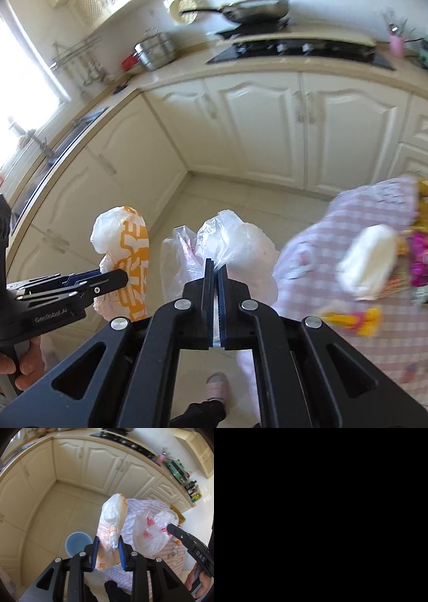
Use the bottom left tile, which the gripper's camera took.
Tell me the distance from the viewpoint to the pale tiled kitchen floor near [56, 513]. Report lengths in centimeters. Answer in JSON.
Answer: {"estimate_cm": 89.5}
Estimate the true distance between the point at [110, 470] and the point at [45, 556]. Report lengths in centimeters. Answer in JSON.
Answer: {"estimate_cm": 120.7}
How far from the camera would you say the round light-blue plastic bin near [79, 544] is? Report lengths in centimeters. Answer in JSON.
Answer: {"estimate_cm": 82.5}
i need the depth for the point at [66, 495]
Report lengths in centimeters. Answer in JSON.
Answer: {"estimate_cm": 102.4}
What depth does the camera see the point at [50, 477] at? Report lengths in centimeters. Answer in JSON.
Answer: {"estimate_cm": 80.2}
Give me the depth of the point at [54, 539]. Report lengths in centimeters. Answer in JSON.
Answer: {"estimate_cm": 78.3}
